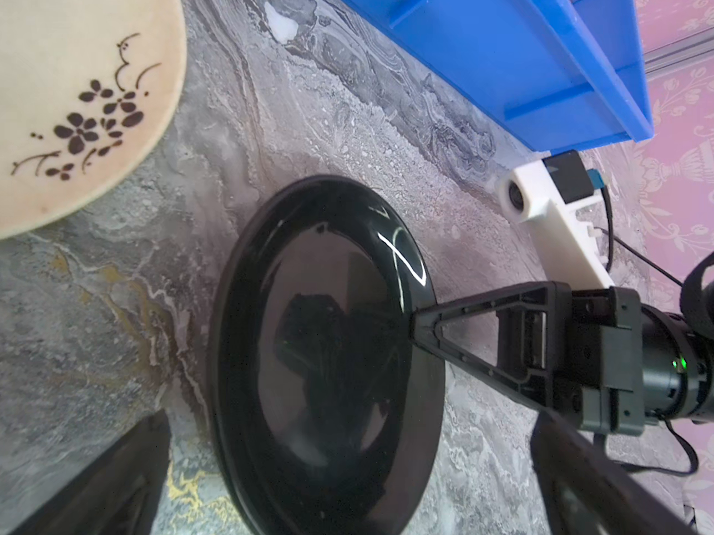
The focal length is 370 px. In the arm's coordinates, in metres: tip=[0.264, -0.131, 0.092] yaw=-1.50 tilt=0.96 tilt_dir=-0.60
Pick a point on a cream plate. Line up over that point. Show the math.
Cream plate: pixel (5, 20)
Going straight down, the gripper lands at: (242, 392)
Error right in the picture: about -0.084 m
Error up in the picture: about 0.116 m
Picture right, in the arm's axes = (cos(yaw), sin(yaw)) = (cos(-1.50), sin(-1.50)) = (0.071, -0.997)
Picture up, in the arm's axes = (-sin(yaw), cos(yaw)) = (0.997, 0.071)
Move = error right * picture right + error up * picture up = -0.084 * (0.071, -0.997) + 0.116 * (0.997, 0.071) = (0.110, 0.092) m
Goal = tip + move = (0.264, -0.131) + (0.110, 0.092) = (0.374, -0.039) m
Length of the move = sqrt(0.110^2 + 0.092^2) = 0.143 m
Lined up before moving (within 0.02 m)? 0.143 >= 0.02, so no
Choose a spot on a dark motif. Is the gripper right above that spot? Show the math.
Dark motif: pixel (93, 128)
Going straight down, the gripper lands at: (242, 392)
Error right in the picture: about -0.057 m
Error up in the picture: about 0.086 m
Picture right, in the arm's axes = (cos(yaw), sin(yaw)) = (cos(-1.50), sin(-1.50)) = (0.071, -0.997)
Picture up, in the arm's axes = (-sin(yaw), cos(yaw)) = (0.997, 0.071)
Move = error right * picture right + error up * picture up = -0.057 * (0.071, -0.997) + 0.086 * (0.997, 0.071) = (0.082, 0.063) m
Goal = tip + move = (0.264, -0.131) + (0.082, 0.063) = (0.346, -0.068) m
Length of the move = sqrt(0.082^2 + 0.063^2) = 0.103 m
Lined up (within 0.02 m)? 0.103 >= 0.02, so no
